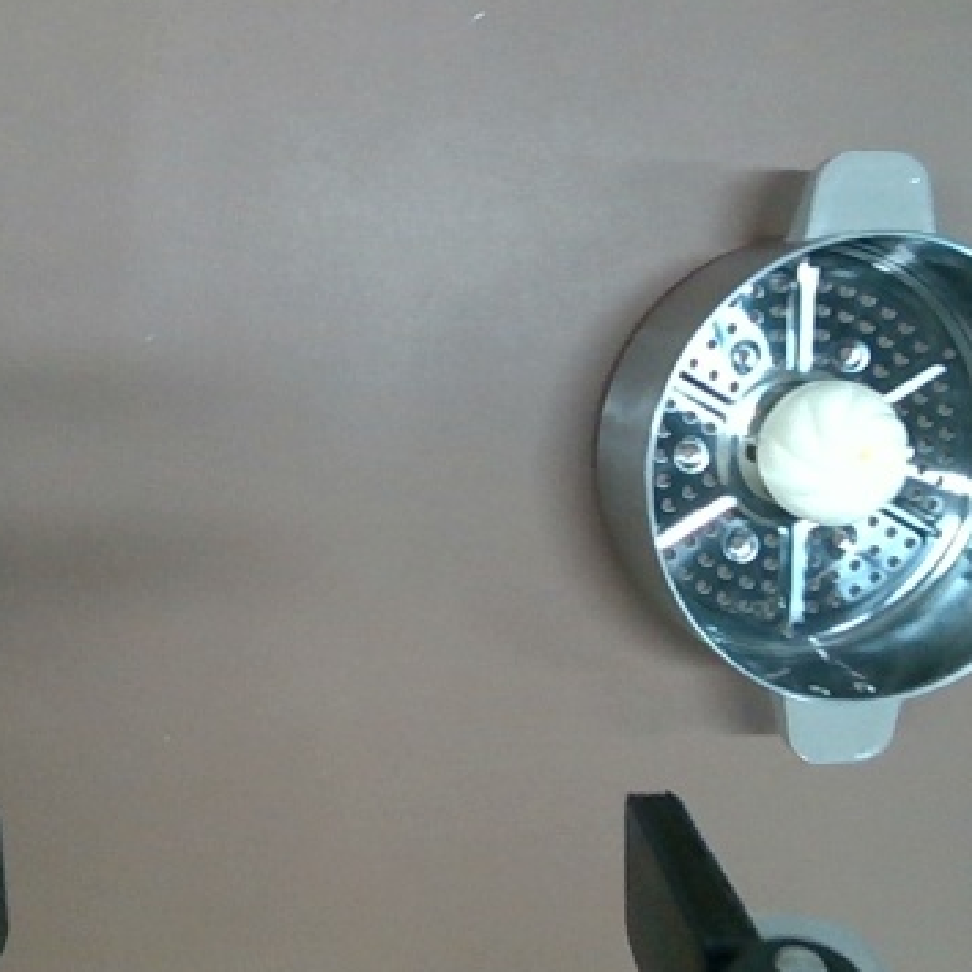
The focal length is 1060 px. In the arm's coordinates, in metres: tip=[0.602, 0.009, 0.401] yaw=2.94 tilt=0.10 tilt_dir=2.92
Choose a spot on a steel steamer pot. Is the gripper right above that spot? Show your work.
Steel steamer pot: pixel (642, 521)
Going straight down, the gripper lands at: (283, 454)
Gap right in the image ~ 0.171 m
Gap up in the image ~ -0.029 m
Image right, in the arm's axes = (cos(yaw), sin(yaw)) = (cos(2.94), sin(2.94)) = (-0.980, 0.200)
Image up, in the arm's axes = (-sin(yaw), cos(yaw)) = (-0.200, -0.980)
Move = gap right * image right + gap up * image up = 0.171 * (-0.980, 0.200) + (-0.029) * (-0.200, -0.980) = (-0.162, 0.063) m
Goal = tip + move = (0.602, 0.009) + (-0.162, 0.063) = (0.440, 0.072) m
Distance to move = sqrt((-0.162)**2 + 0.063**2) = 0.174 m
Lined up (within 0.02 m)? 0.174 >= 0.02, so no
